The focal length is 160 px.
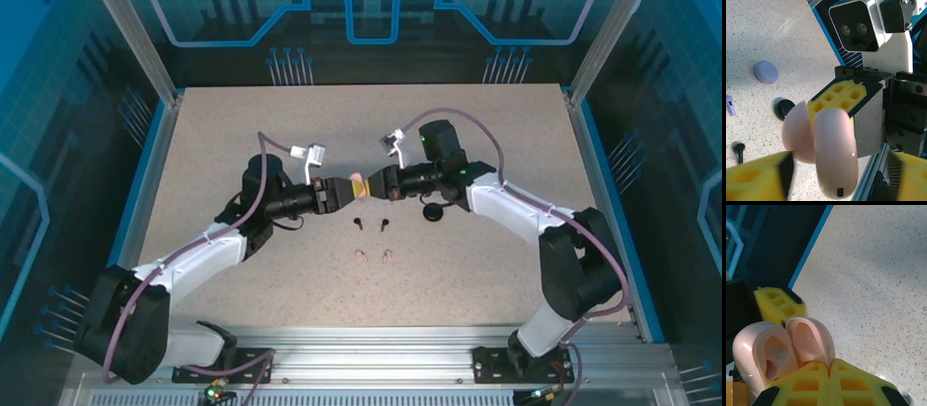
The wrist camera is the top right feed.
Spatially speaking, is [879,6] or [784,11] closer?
[879,6]

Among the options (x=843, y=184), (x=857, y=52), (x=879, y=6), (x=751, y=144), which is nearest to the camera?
(x=843, y=184)

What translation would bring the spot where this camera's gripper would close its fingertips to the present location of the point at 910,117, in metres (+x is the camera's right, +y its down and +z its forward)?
(0.061, -0.020, 0.037)

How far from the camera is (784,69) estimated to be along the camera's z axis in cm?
41.0

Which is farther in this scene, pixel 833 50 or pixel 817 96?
pixel 833 50

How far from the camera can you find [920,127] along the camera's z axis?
12.5 cm

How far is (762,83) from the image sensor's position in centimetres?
34.3

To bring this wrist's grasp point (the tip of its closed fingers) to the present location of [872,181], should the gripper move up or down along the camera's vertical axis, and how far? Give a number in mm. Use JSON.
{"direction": "down", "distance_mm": 224}

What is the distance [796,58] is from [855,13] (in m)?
0.372

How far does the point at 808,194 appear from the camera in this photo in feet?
1.026

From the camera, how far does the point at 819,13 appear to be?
76.4cm

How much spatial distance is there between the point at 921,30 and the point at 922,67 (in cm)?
4.2

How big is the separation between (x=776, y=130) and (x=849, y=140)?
271mm

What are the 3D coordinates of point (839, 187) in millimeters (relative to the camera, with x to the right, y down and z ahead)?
(6, 39, 72)

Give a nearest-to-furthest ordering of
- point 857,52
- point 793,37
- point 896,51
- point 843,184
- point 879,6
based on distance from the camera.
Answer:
point 843,184 < point 879,6 < point 896,51 < point 793,37 < point 857,52

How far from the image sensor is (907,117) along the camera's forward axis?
0.431ft

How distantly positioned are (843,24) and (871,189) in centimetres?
49.4

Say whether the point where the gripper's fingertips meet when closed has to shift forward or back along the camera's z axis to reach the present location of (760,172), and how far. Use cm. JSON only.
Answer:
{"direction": "back", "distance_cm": 2.1}

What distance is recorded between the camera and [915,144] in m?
0.128

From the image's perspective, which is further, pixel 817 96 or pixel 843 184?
pixel 817 96

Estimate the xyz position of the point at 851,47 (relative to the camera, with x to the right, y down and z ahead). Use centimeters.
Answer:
(2.3, -4.7, 14.4)

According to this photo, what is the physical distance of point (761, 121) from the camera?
0.999 feet

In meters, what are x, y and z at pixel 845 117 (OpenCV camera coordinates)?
(0.010, 0.008, 0.083)

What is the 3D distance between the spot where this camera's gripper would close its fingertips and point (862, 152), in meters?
0.032

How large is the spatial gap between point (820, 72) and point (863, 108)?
0.445 m

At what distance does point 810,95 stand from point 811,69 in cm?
10.3

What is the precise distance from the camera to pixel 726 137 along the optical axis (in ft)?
0.821
